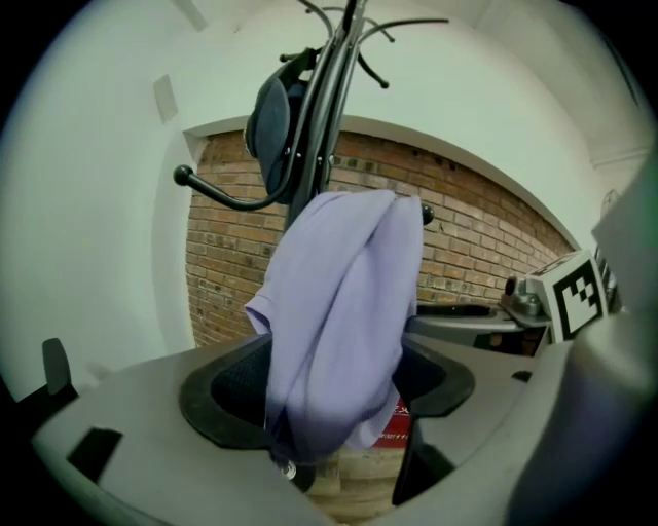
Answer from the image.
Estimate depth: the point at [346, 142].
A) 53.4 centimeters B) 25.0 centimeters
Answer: A
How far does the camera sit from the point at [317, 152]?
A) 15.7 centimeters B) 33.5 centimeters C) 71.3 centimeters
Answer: A
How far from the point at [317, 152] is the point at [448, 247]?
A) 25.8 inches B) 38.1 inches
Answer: A
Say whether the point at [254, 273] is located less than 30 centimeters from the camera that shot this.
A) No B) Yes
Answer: A
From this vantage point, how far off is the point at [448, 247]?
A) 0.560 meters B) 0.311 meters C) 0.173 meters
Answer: A
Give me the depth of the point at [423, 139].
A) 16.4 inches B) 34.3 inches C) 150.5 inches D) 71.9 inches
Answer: A
